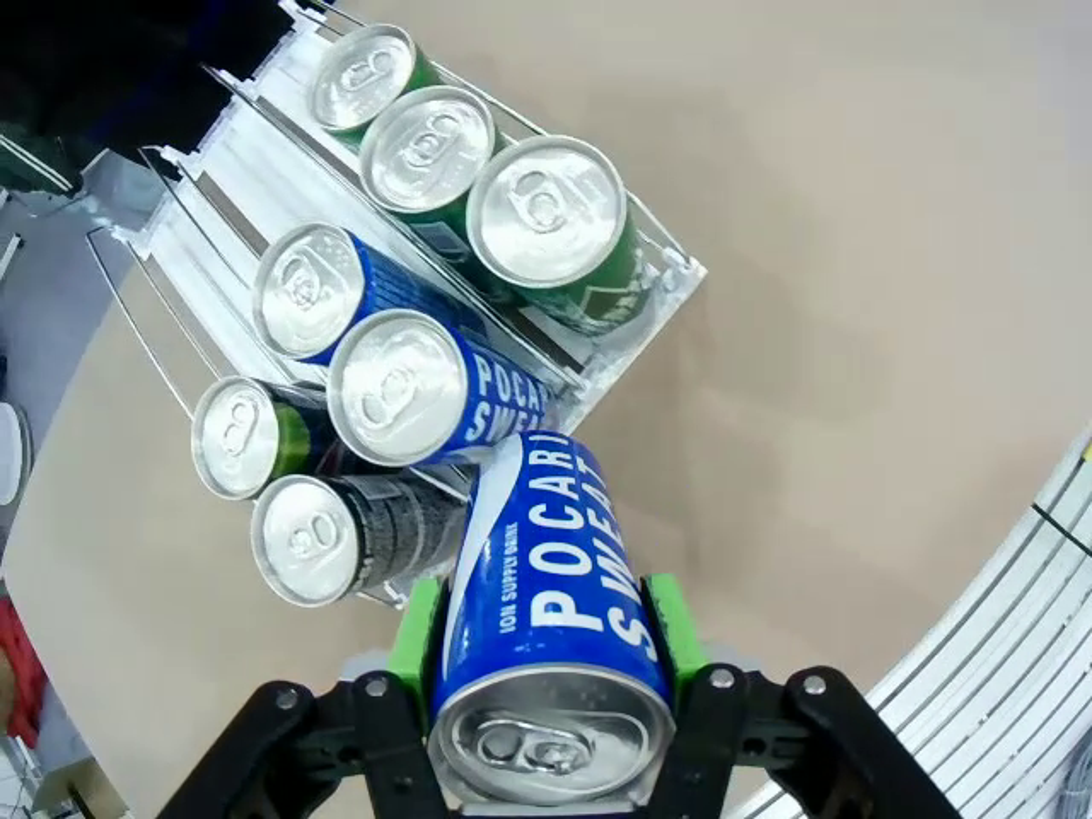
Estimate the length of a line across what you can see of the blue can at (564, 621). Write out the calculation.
Real size ≈ 4.6 cm
Opposite edges: (444, 621), (649, 621)
Size in the image = 649 − 444 = 205 px
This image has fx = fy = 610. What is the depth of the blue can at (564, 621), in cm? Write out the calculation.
Distance from the camera = focal length × real size / size in the image = 610 × 4.6 / 205 = 13.7 cm
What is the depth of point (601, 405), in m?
0.326
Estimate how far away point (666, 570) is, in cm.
31.3
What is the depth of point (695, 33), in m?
0.323
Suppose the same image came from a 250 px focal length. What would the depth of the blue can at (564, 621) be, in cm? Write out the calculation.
Distance from the camera = focal length × real size / size in the image = 250 × 4.6 / 205 = 5.6 cm
